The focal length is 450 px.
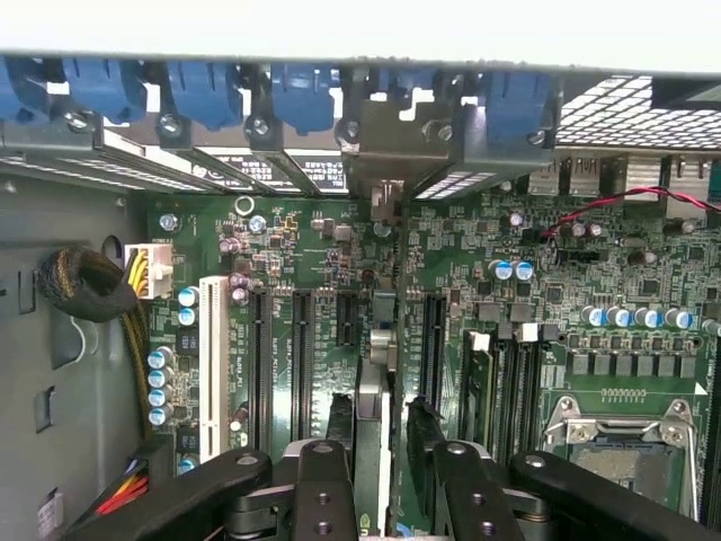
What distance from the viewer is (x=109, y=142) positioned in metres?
0.101

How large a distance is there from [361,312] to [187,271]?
0.084 m

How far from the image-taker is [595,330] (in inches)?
8.34

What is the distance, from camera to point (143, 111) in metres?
0.093

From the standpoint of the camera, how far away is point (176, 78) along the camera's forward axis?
8.3 centimetres

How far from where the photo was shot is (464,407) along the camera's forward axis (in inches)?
8.40

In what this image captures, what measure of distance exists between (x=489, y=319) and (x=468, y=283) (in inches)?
0.77

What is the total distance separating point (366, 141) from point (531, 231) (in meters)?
0.129

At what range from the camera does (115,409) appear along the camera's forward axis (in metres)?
0.196

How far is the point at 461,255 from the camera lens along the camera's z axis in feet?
0.685

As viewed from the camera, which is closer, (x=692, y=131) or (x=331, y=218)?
(x=692, y=131)

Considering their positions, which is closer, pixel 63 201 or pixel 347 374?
pixel 63 201

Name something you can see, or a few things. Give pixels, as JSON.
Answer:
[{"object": "gpu", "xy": [374, 433]}]

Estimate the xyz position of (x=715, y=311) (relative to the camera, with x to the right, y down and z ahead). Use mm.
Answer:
(171, 17, 210)

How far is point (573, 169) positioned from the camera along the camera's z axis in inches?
7.46

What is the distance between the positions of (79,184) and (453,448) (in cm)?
15.8

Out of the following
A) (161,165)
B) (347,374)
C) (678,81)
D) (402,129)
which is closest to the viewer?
(678,81)

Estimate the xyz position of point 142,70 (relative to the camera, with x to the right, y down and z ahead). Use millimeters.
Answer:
(-44, -42, 90)
